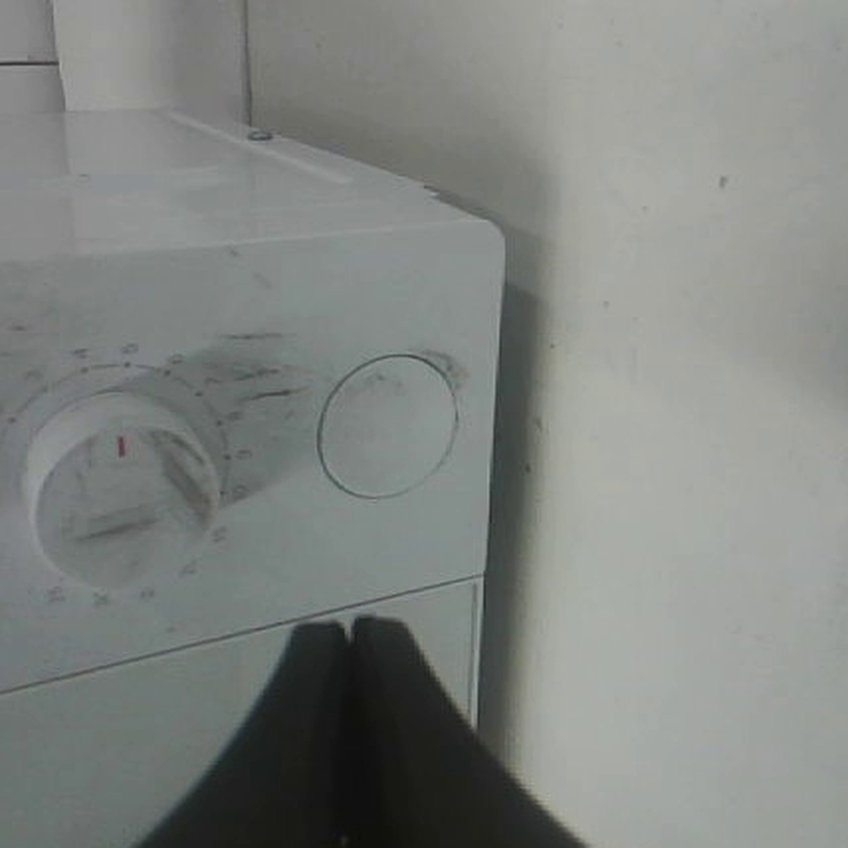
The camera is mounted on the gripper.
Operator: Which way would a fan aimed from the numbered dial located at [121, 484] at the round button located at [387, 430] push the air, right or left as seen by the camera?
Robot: right
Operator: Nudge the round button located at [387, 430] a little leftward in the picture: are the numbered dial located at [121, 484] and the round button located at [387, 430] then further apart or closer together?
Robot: closer together
